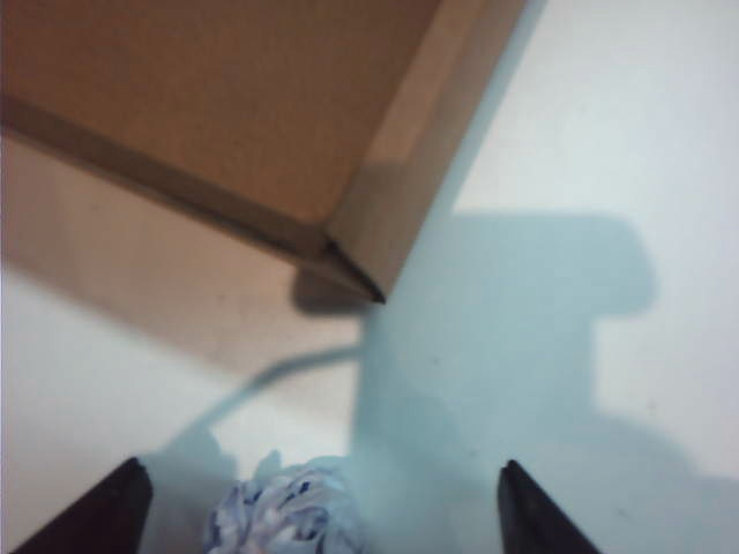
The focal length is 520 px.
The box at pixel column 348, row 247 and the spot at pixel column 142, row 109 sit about 10 centimetres from each other.
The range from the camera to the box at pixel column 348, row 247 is 6 centimetres.
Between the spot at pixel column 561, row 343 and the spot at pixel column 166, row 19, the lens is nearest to the spot at pixel column 561, row 343.
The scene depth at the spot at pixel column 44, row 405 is 13 centimetres.
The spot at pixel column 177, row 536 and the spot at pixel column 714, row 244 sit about 14 centimetres from each other.
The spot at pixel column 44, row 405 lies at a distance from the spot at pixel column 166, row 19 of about 11 centimetres.
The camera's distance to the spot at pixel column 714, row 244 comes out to 12 centimetres.
